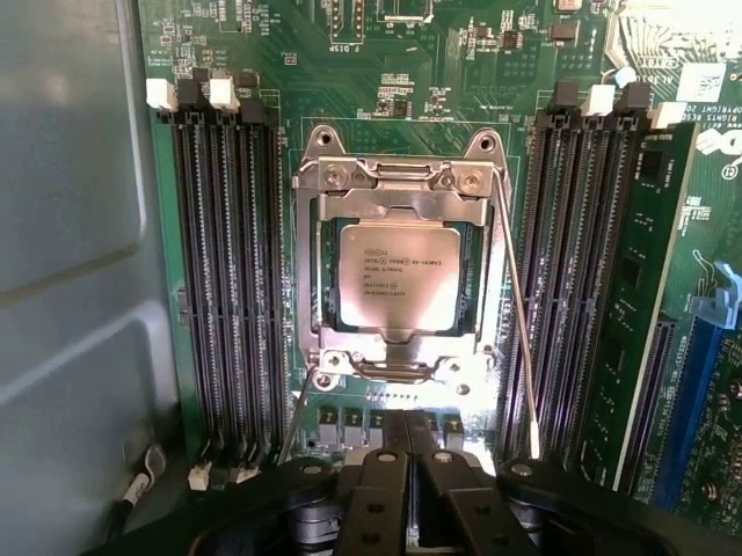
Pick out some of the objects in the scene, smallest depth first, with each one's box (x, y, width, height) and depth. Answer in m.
green motherboard: [139, 0, 603, 533]; 0.151 m
black memory slot: [569, 117, 74, 339]; 0.152 m
metal CPU socket bracket: [292, 125, 219, 258]; 0.156 m
black memory slot: [172, 124, 45, 315]; 0.158 m
black memory slot: [618, 315, 58, 181]; 0.162 m
silver CPU processor: [339, 217, 122, 125]; 0.164 m

